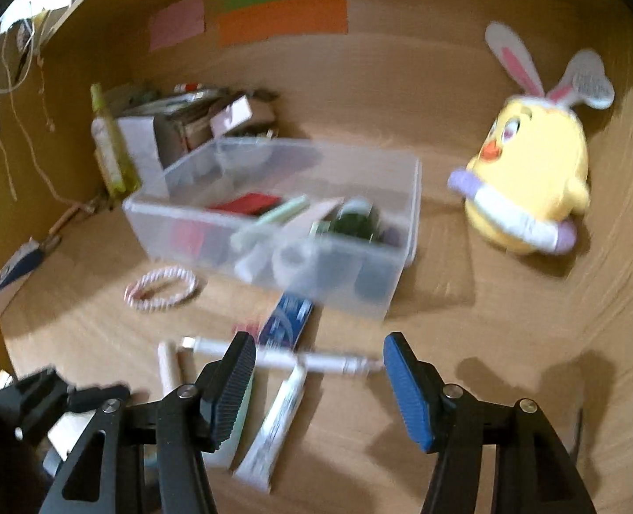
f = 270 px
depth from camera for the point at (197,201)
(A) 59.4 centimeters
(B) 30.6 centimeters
(B) 30.6 centimeters
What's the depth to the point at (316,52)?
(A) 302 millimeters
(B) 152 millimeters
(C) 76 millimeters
(A) 302 millimeters
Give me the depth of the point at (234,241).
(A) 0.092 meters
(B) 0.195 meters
(B) 0.195 meters
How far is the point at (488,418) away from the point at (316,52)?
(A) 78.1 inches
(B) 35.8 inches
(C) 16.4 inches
(C) 16.4 inches
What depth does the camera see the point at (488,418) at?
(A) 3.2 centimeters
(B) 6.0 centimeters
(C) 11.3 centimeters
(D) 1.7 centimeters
(B) 6.0 centimeters
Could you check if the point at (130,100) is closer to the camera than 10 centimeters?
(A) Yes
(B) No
(B) No
